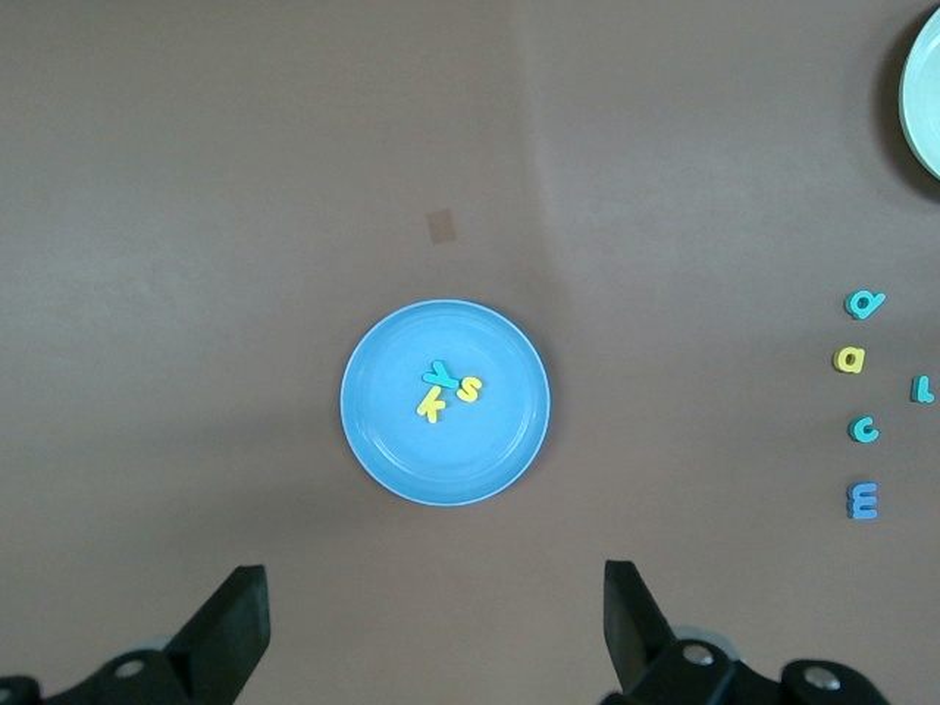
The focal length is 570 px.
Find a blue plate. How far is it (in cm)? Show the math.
Pixel: (461, 458)
Edge pixels: (341, 403), (550, 403)
Size in the image = 550 − 341 = 209 px
Actual size ≈ 19.8 cm
Distance = focal length × actual size ÷ size in the image = 570 × 19.8 ÷ 209 = 54.0 cm
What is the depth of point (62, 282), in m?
0.553
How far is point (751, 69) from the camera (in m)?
0.529
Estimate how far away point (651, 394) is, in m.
0.559
